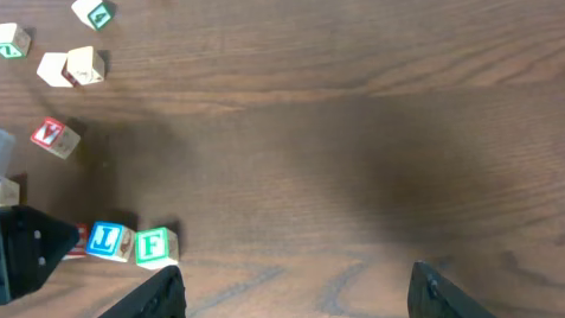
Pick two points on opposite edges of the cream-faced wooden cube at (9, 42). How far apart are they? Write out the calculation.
Real size ~ 4.2 cm
Edge pixels: (9, 23), (9, 57)
Size in the image = 57 - 23 = 34 px
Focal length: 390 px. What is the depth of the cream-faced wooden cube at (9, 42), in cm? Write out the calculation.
Distance = focal length * real size / size in the image = 390 * 4.2 / 34 = 48.2 cm
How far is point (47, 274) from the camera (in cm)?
30.0
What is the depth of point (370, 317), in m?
0.340
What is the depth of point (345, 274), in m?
0.356
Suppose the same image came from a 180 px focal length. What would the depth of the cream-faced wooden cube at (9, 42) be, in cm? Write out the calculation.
Distance = focal length * real size / size in the image = 180 * 4.2 / 34 = 22.2 cm
